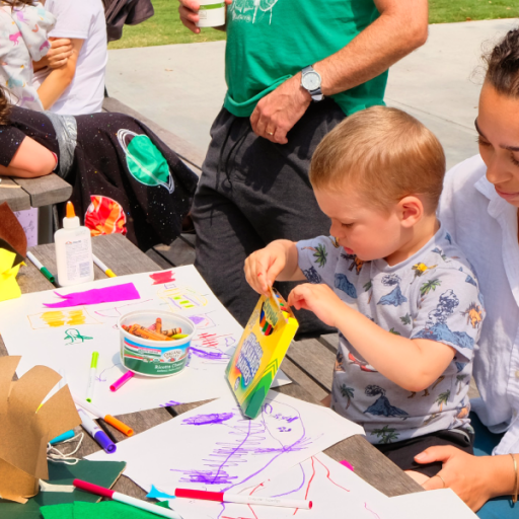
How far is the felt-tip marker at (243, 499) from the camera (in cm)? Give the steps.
Edges: (173, 492), (312, 506)
Real span parallel to the image plane ~ 22.3 cm
Span in the image = sqrt((312 - 173)**2 + (506 - 492)**2) = 140 px
Focal length ~ 860 px
Depth = focal length * real span / span in the image = 860 * 22.3 / 140 = 137.0 cm
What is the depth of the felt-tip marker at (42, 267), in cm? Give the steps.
Edges: (27, 252), (56, 284)
Real span parallel to the image plane ~ 11.1 cm
Span in the image = sqrt((56 - 27)**2 + (284 - 252)**2) = 43 px
Depth = focal length * real span / span in the image = 860 * 11.1 / 43 = 222.0 cm
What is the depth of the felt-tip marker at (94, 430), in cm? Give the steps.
Edges: (77, 408), (114, 452)
Real span parallel to the image plane ~ 10.2 cm
Span in the image = sqrt((114 - 77)**2 + (452 - 408)**2) = 57 px
Depth = focal length * real span / span in the image = 860 * 10.2 / 57 = 153.9 cm
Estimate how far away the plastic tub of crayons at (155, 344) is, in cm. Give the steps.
Edges: (118, 330), (194, 330)
Real span parallel to the image plane ~ 15.3 cm
Span in the image = 194 - 118 = 76 px
Depth = focal length * real span / span in the image = 860 * 15.3 / 76 = 173.1 cm
